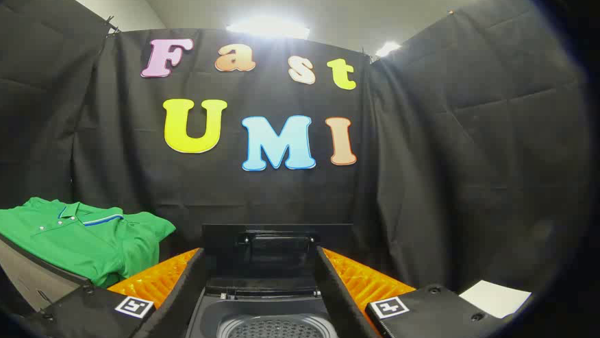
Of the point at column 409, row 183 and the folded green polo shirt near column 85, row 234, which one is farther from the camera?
The point at column 409, row 183 is the more distant one.

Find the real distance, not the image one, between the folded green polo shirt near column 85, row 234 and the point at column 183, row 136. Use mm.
It comes to 819 mm.

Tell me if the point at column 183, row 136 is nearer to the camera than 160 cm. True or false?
true

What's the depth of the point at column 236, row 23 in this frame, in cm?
It's roughly 212.4 cm from the lens.

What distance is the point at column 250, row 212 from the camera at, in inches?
Roughly 39.3 in from the viewpoint.

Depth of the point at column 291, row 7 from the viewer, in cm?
The point at column 291, row 7 sits about 189.4 cm away.

